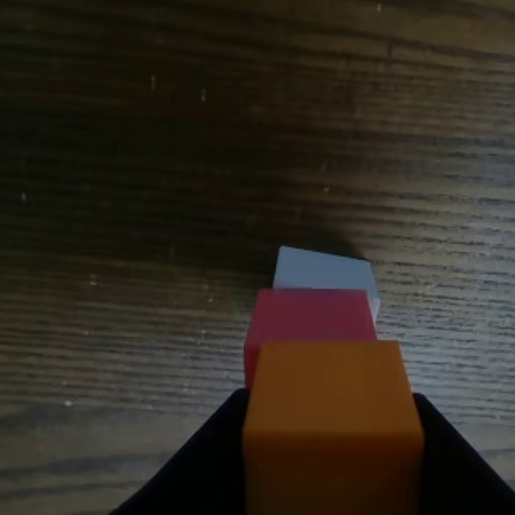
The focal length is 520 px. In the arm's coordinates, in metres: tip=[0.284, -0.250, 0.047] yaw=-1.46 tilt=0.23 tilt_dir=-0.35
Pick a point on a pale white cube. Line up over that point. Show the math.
Pale white cube: at (326, 271)
Going straight down, the gripper lands at: (323, 423)
Error right in the image ≈ 0.002 m
Error up in the image ≈ 0.013 m
Image right, in the arm's axes = (cos(yaw), sin(yaw)) = (cos(-1.46), sin(-1.46)) = (0.111, -0.994)
Image up, in the arm's axes = (-sin(yaw), cos(yaw)) = (0.994, 0.111)
Move = error right × image right + error up × image up = 0.002 × (0.111, -0.994) + 0.013 × (0.994, 0.111) = (0.013, -0.001) m
New position = tip + move = (0.284, -0.250) + (0.013, -0.001) = (0.297, -0.251) m
Distance to move = √(0.013² + (-0.001)²) = 0.013 m
Already lined up (within 0.02 m)? 0.013 < 0.02, so yes
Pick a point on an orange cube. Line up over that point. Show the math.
Orange cube: at (332, 421)
Going straight down, the gripper lands at: (323, 423)
Error right in the image ≈ 0.000 m
Error up in the image ≈ 0.012 m
Image right, in the arm's axes = (cos(yaw), sin(yaw)) = (cos(-1.46), sin(-1.46)) = (0.111, -0.994)
Image up, in the arm's axes = (-sin(yaw), cos(yaw)) = (0.994, 0.111)
Move = error right × image right + error up × image up = 0.000 × (0.111, -0.994) + 0.012 × (0.994, 0.111) = (0.012, 0.001) m
New position = tip + move = (0.284, -0.250) + (0.012, 0.001) = (0.296, -0.249) m
Distance to move = √(0.012² + 0.001²) = 0.012 m
Already lined up (within 0.02 m)? 0.012 < 0.02, so yes
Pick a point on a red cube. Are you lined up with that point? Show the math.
Red cube: at (308, 323)
Going straight down, the gripper lands at: (323, 423)
Error right in the image ≈ -0.003 m
Error up in the image ≈ 0.012 m
Image right, in the arm's axes = (cos(yaw), sin(yaw)) = (cos(-1.46), sin(-1.46)) = (0.111, -0.994)
Image up, in the arm's axes = (-sin(yaw), cos(yaw)) = (0.994, 0.111)
Move = error right × image right + error up × image up = -0.003 × (0.111, -0.994) + 0.012 × (0.994, 0.111) = (0.012, 0.004) m
New position = tip + move = (0.284, -0.250) + (0.012, 0.004) = (0.296, -0.246) m
Distance to move = √(0.012² + 0.004²) = 0.013 m
Lined up (within 0.02 m)? 0.013 < 0.02, so yes
